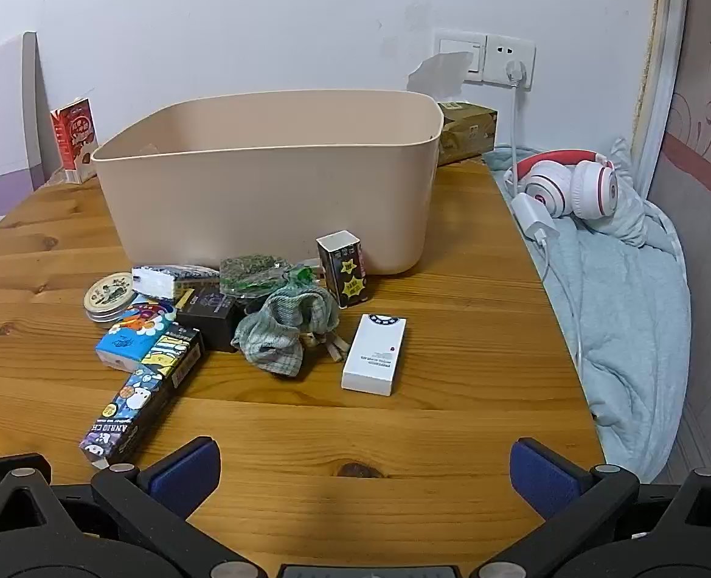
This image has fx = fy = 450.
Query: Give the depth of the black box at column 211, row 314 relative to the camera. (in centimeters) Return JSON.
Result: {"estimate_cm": 30}
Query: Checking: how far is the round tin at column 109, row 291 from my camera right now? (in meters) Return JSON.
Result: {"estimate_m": 0.34}
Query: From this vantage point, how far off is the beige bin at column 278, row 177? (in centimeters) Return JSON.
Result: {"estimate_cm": 31}
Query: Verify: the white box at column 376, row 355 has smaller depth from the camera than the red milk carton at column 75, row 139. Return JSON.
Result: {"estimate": true}
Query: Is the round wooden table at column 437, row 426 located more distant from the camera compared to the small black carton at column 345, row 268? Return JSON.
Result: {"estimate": false}
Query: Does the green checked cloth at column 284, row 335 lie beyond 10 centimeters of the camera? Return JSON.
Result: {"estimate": true}
